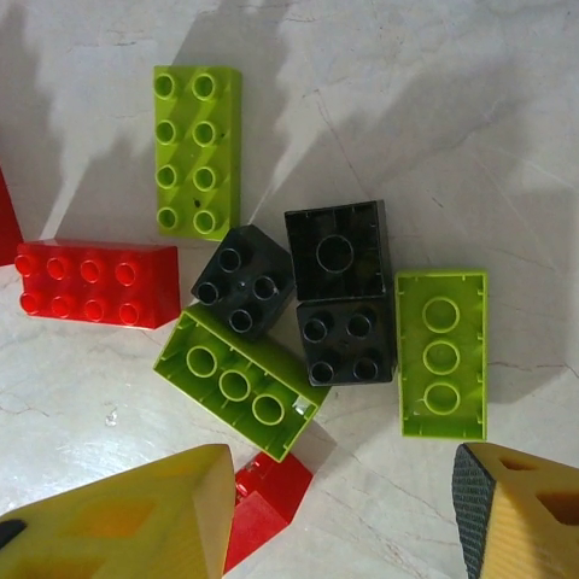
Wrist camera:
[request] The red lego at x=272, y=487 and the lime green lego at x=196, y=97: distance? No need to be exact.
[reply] 152 mm
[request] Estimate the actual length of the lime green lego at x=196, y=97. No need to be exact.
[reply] 62 mm
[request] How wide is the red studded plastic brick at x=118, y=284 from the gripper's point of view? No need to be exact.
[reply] 32 mm
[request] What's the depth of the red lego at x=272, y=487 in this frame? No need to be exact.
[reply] 187 mm
